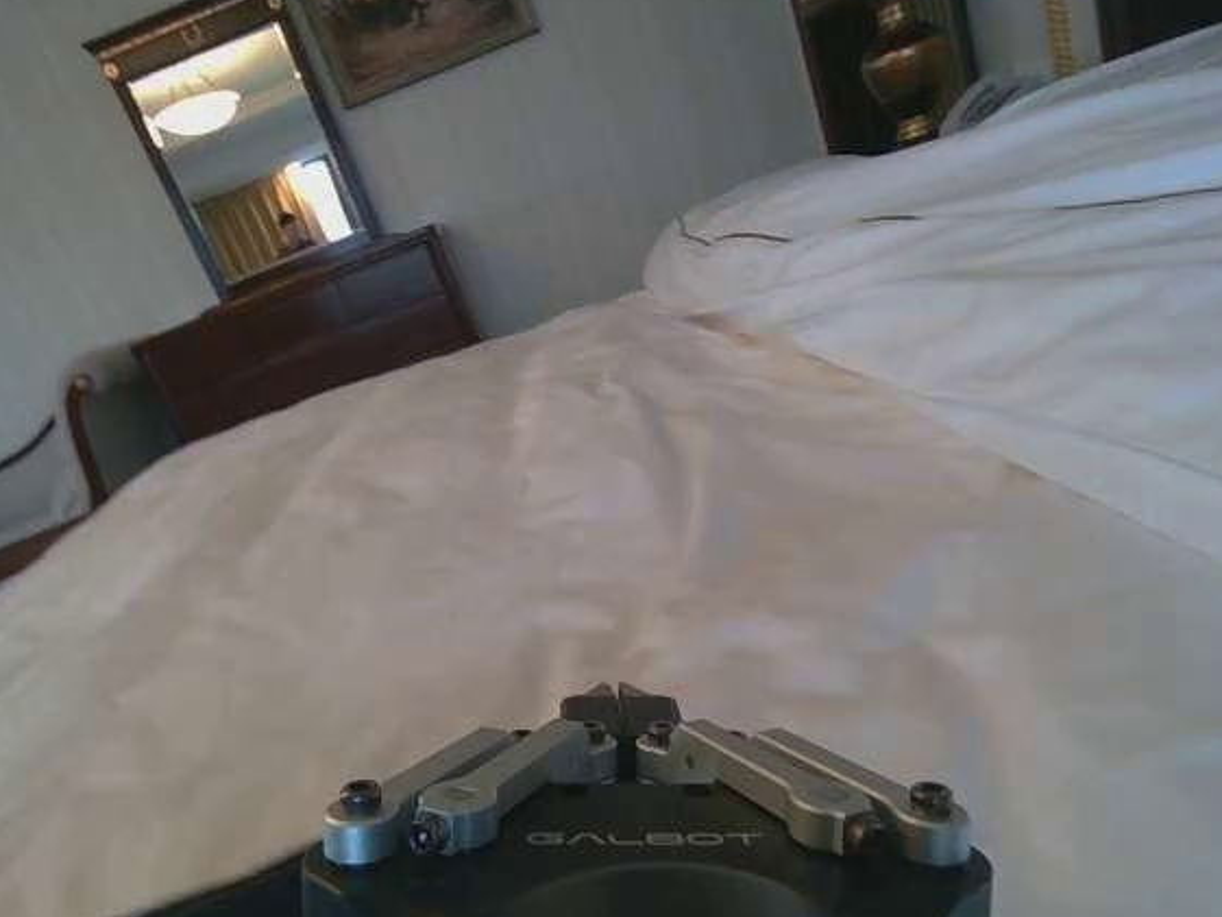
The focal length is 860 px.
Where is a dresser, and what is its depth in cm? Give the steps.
Position in the image: (345, 316)
Endpoints: (153, 381), (454, 278)
Size in pixels = √((454 - 153)² + (381 - 278)²) = 318 px
True size ≈ 113.7 cm
Depth = focal length × true size / size in pixels = 860 × 113.7 / 318 = 307.5 cm
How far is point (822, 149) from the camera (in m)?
3.387
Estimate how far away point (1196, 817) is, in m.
0.229
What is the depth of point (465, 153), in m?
3.306
